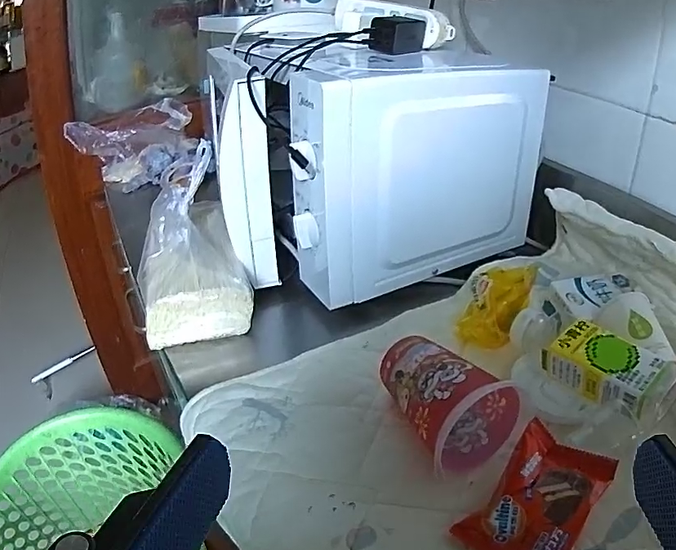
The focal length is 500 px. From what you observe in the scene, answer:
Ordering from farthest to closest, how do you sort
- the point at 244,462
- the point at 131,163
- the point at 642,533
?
the point at 131,163
the point at 244,462
the point at 642,533

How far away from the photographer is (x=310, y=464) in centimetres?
36.9

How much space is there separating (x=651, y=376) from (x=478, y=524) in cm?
18.1

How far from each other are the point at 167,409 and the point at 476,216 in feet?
3.716

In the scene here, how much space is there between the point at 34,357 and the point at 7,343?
0.207 m

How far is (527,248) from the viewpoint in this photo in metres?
0.660

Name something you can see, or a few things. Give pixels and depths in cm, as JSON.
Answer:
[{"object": "orange snack wrapper", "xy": [535, 506], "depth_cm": 28.7}, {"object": "yellow wrapper", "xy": [493, 306], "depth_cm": 45.9}, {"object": "red plastic cup", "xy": [448, 408], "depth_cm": 32.6}, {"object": "yellow-green drink carton", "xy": [599, 363], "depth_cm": 36.4}, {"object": "green basket", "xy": [93, 506], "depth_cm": 53.8}, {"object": "white microwave", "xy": [395, 171], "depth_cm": 47.9}]

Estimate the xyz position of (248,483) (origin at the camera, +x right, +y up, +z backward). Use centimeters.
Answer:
(-7.3, -15.6, -35.6)

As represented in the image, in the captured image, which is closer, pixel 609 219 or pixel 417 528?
pixel 417 528

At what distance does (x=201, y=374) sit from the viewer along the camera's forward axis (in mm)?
476

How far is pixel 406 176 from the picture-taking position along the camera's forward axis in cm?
49.0

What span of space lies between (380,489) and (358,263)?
23.8cm

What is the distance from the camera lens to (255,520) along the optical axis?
0.329m

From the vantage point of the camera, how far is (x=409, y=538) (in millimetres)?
309

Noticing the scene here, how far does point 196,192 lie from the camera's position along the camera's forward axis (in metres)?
0.561

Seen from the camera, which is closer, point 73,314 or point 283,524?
point 283,524

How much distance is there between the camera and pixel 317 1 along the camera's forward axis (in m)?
0.768

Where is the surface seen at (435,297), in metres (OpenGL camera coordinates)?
(0.111, -0.025, -0.564)
